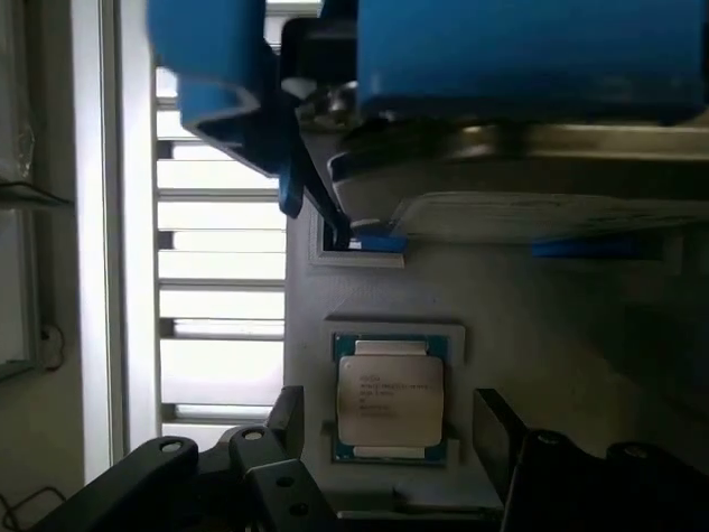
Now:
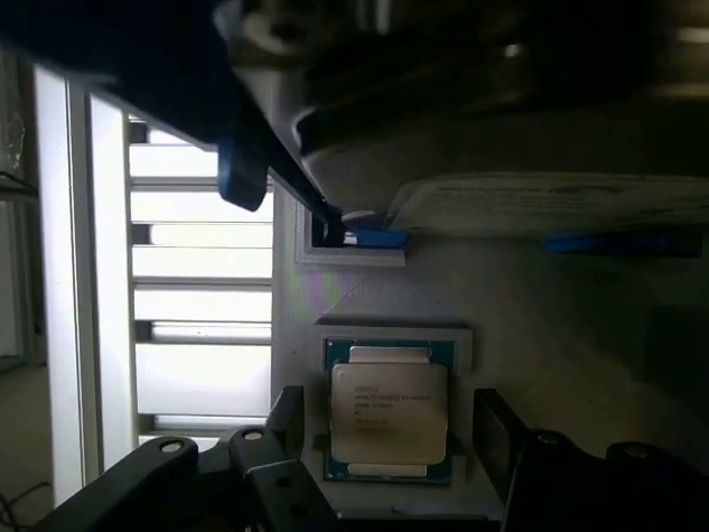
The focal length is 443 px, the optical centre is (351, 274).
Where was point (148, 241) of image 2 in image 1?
[171, 246]
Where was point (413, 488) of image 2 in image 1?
[413, 470]
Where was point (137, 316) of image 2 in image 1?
[162, 314]
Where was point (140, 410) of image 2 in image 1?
[164, 400]
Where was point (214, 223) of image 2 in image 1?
[232, 230]
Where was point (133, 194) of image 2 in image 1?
[160, 204]
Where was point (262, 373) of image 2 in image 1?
[276, 366]
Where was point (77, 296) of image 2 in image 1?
[108, 296]
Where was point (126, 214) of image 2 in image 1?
[153, 222]
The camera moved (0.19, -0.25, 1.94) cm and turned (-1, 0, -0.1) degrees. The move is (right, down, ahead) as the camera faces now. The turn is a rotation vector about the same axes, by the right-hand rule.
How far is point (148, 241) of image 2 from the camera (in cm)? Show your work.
In image 1: (171, 246)
Lens distortion: small
Without the rotation = (171, 246) rotated by (1, 0, 0.1) degrees = (171, 238)
Shift in x = 171 - 148 = 23 px
Pixels from centre = 171 - 351 = -180 px
Depth = (focal length * move right - pixels from centre * move ahead) / shift = (443 * 0.19 - (-180) * 1.94) / 23 = (84.17 - (-349.2)) / 23 = 433.37 / 23 = 18.8 cm
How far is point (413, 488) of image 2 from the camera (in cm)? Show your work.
In image 1: (413, 470)
Lens distortion: small
Without the rotation = (413, 470) rotated by (1, 0, 0.1) degrees = (412, 461)
Shift in y = 461 - 488 = -27 px
Pixels from centre = 461 - 274 = 187 px
Depth = (focal length * move down - pixels from centre * move ahead) / shift = (443 * (-0.25) - 187 * 1.94) / (-27) = (-110.75 - 362.78) / (-27) = -473.53 / (-27) = 17.5 cm
